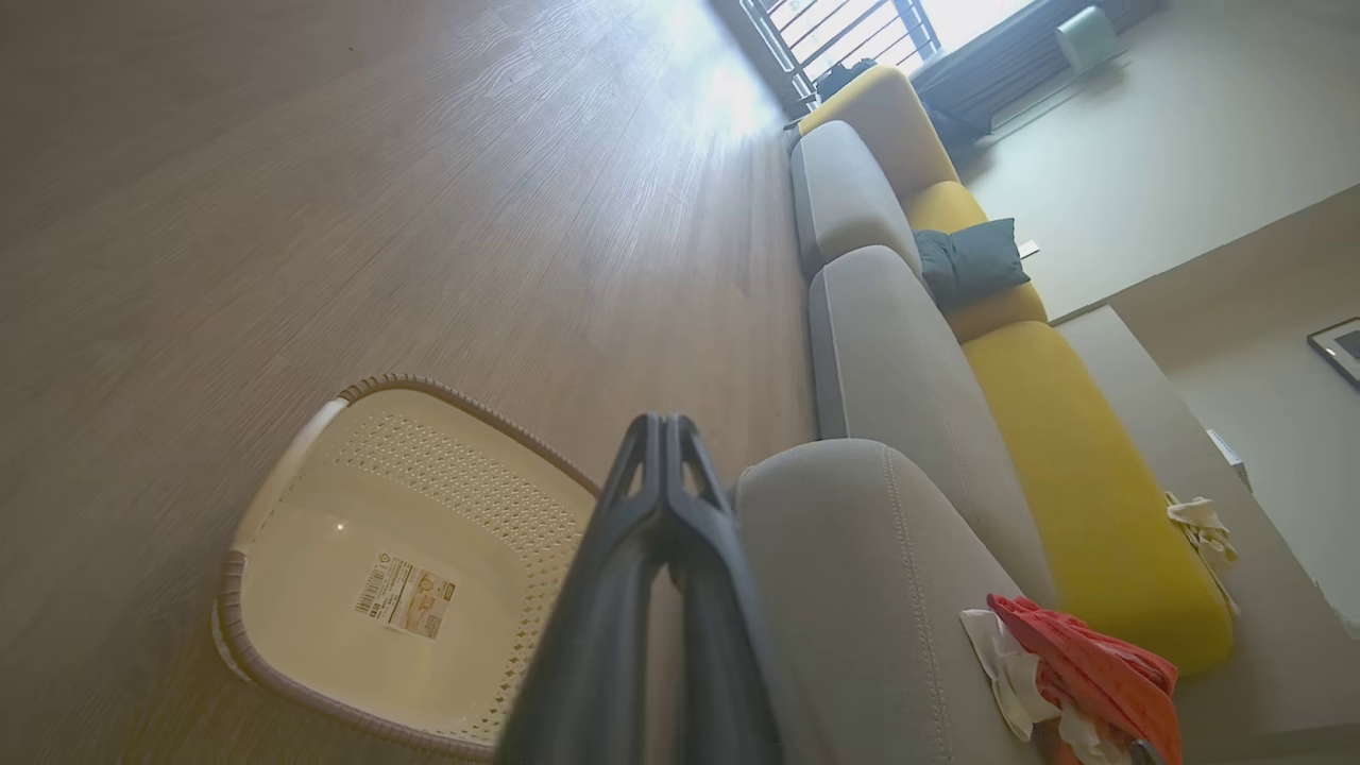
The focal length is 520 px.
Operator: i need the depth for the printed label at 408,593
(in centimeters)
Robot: 46.6 centimeters
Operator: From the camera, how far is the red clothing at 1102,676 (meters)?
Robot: 0.456 meters
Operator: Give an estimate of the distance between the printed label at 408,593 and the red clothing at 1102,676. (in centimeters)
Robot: 63.9 centimeters
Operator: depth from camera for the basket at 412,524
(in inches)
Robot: 19.4 inches
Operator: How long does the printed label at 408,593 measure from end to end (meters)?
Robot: 0.075 meters
